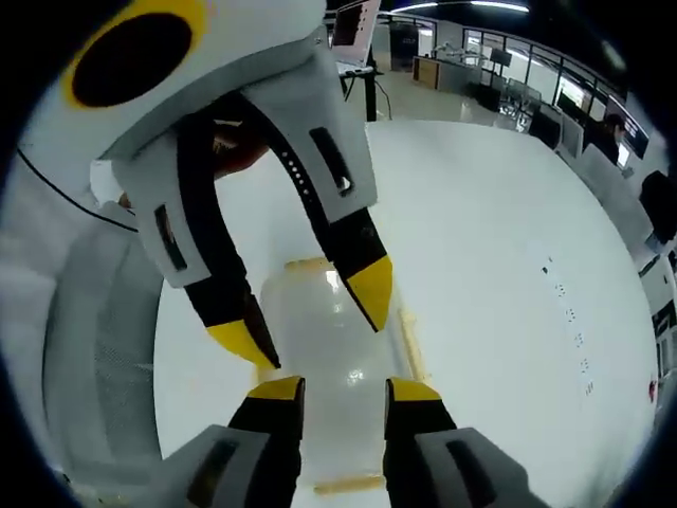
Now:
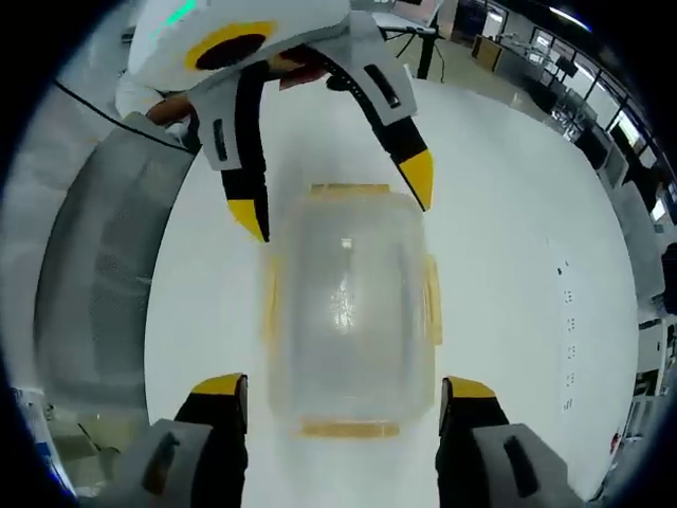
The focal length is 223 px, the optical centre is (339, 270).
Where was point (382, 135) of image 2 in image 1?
moved
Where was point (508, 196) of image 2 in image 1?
[476, 214]
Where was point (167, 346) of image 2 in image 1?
[180, 427]
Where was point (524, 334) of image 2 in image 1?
[524, 343]
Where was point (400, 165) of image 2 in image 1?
moved
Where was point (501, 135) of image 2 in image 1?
[457, 153]
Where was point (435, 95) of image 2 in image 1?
[386, 134]
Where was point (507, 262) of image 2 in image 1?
[489, 281]
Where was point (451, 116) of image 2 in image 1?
[404, 151]
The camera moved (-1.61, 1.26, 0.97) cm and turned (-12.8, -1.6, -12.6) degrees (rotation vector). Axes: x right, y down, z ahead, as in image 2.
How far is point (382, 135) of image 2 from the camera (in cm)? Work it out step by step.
Match in image 1: it moved, so can't triangulate
Depth by eye ≈ 10.0 cm
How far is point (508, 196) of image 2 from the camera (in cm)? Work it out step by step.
Match in image 1: (476, 214)
Lens distortion: too large to triangulate
Depth by eye ≈ 24.8 cm
